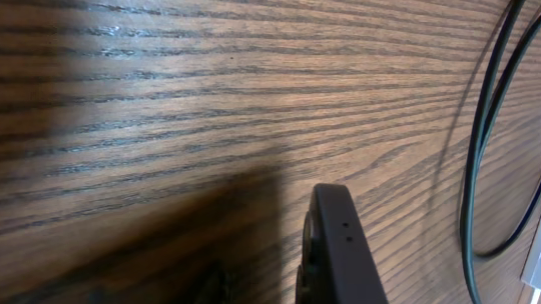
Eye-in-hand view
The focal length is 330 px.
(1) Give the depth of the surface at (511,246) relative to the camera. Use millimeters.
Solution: It's about 293 mm away.
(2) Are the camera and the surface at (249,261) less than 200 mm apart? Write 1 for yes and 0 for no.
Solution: 1
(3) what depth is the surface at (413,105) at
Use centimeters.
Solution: It's roughly 13.3 cm from the lens.
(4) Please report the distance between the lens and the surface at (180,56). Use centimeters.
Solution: I'd say 7.5 cm.
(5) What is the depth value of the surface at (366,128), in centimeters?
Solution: It's about 11.9 cm away.
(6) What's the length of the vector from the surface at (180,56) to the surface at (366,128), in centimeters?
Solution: My estimate is 7.2 cm.
